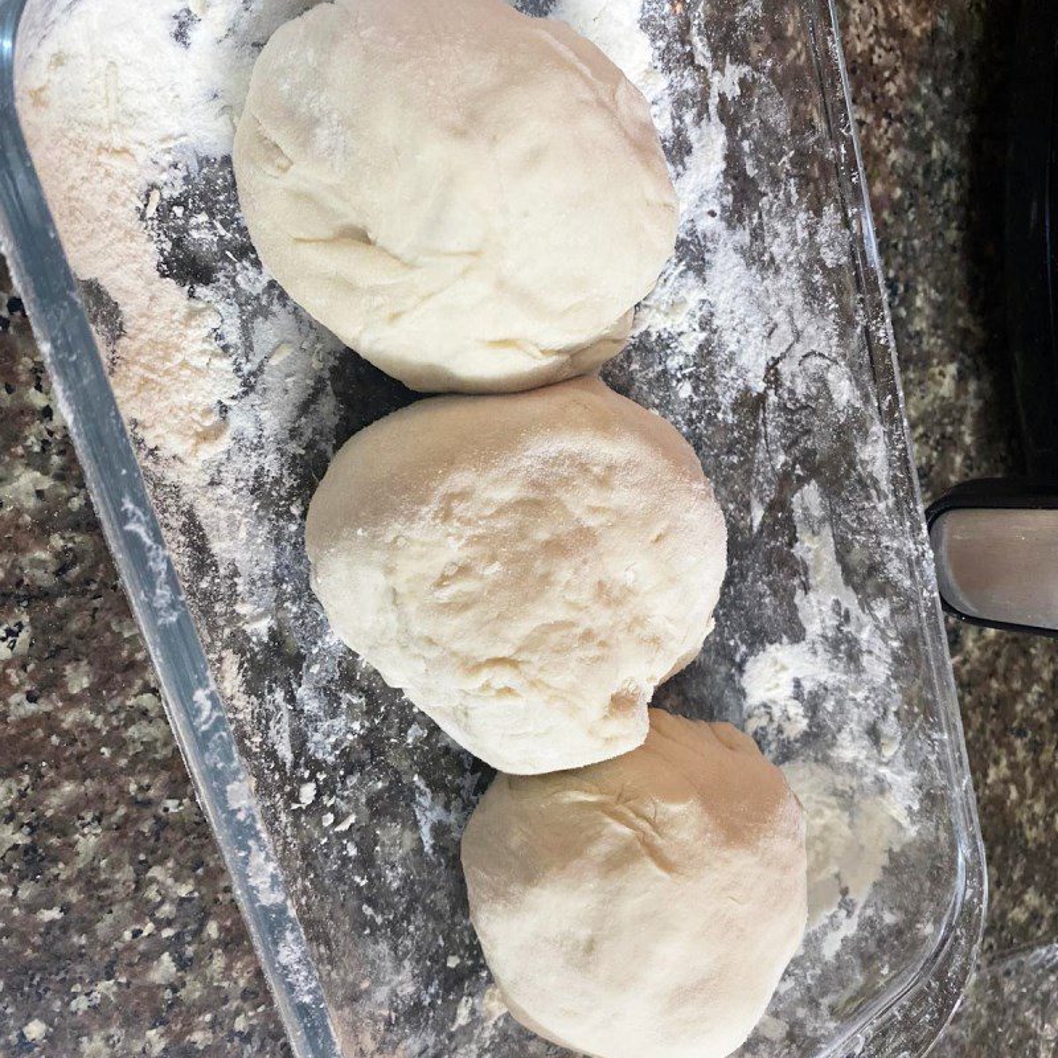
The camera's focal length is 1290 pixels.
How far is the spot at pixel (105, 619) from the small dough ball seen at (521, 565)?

5.8 inches

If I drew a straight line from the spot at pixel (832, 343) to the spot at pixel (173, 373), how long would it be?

8.1 inches

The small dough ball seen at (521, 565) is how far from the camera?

13.2 inches

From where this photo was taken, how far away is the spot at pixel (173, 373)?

13.7 inches

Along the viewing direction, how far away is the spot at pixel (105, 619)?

15.8 inches

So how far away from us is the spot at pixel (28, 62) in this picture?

12.9 inches

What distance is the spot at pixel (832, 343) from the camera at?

16.3 inches

